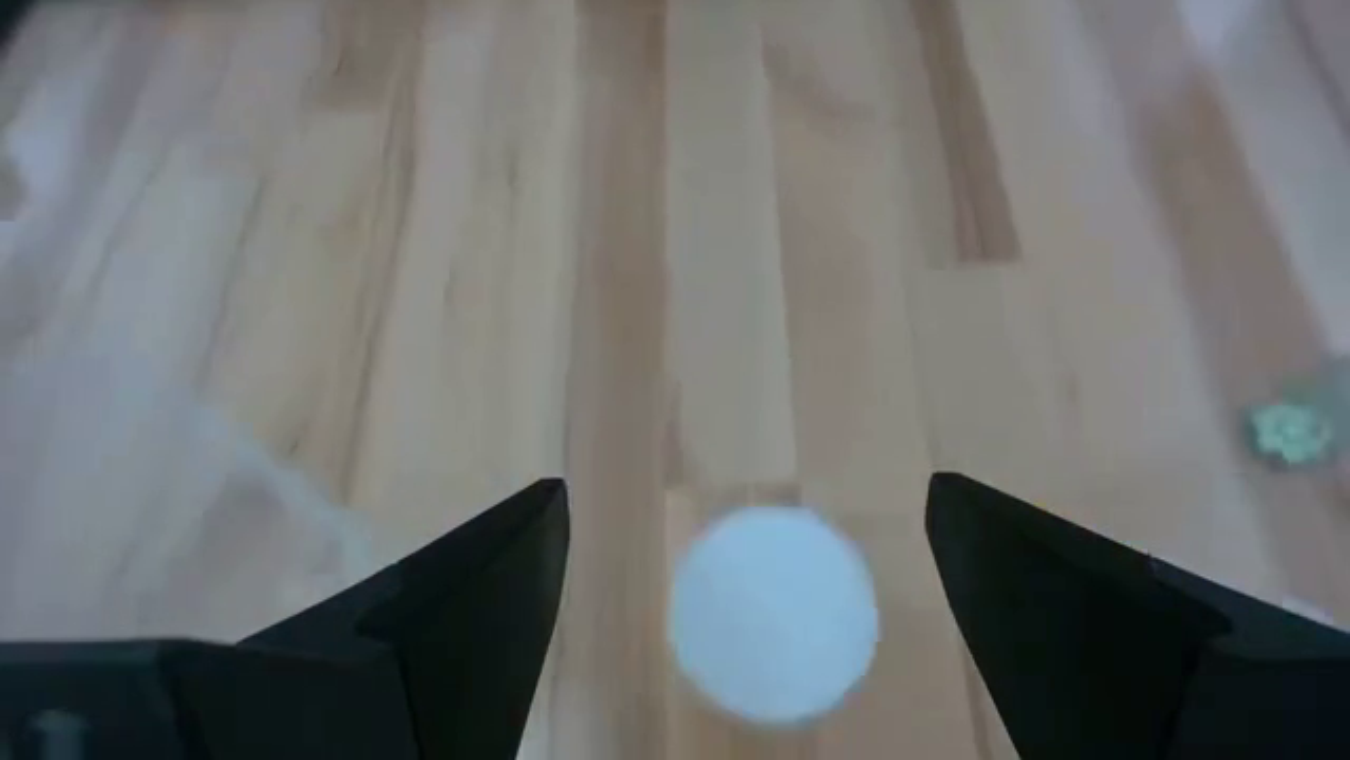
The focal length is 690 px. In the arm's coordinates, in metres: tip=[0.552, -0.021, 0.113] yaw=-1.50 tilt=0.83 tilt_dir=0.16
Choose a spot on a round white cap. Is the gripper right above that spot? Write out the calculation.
Round white cap: pixel (775, 613)
Going straight down, the gripper lands at: (750, 569)
Error right in the picture ≈ 0.004 m
Error up in the picture ≈ -0.009 m
Picture right, in the arm's axes = (cos(yaw), sin(yaw)) = (cos(-1.50), sin(-1.50)) = (0.071, -0.997)
Picture up, in the arm's axes = (-sin(yaw), cos(yaw)) = (0.997, 0.071)
Move = error right × picture right + error up × picture up = 0.004 × (0.071, -0.997) + (-0.009) × (0.997, 0.071) = (-0.009, -0.005) m
Target = tip + move = (0.552, -0.021) + (-0.009, -0.005) = (0.543, -0.026) m
Distance to move = √((-0.009)² + (-0.005)²) = 0.010 m
Lined up (within 0.02 m)? 0.010 < 0.02, so yes
